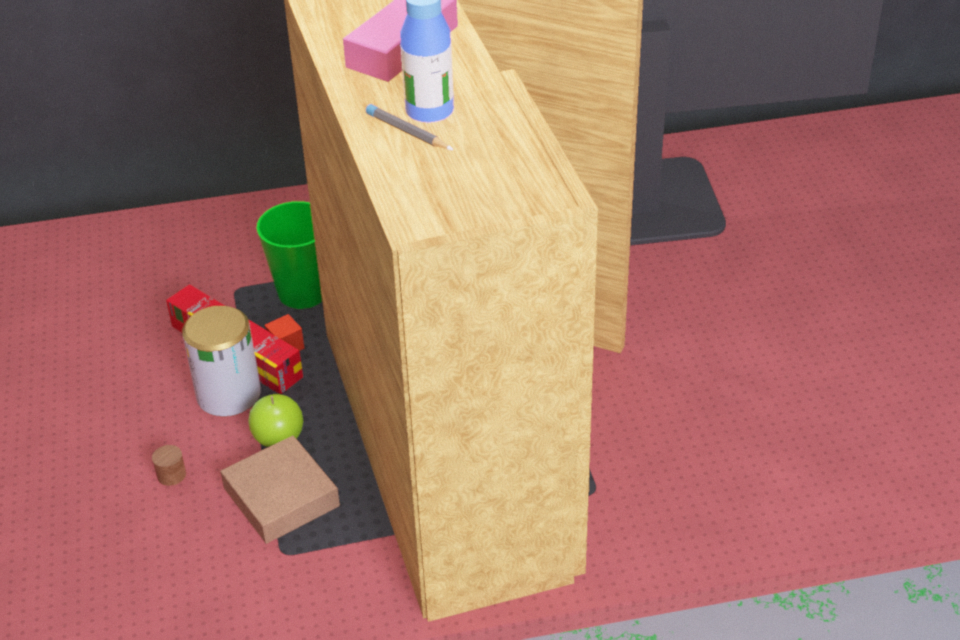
Ranking pixel [208, 391] and the pencil at [405, 127] by distance from the camera, which comes out farther?
A) the pencil at [405, 127]
B) pixel [208, 391]
=> B)
what is distance of the cube at [287, 331] to the camera
A) 3 ft
B) 6 ft
=> B)
Find which of the bottle at [426, 62] and pixel [539, 37] lies farther from the camera.
A) the bottle at [426, 62]
B) pixel [539, 37]
=> B)
How far is it from the bottle at [426, 62] over to the cube at [287, 331]?
A) 2 ft
B) 1 ft
=> A)
Check which of pixel [925, 15] and the cup at [291, 261] is farther from the camera.
A) the cup at [291, 261]
B) pixel [925, 15]
=> B)
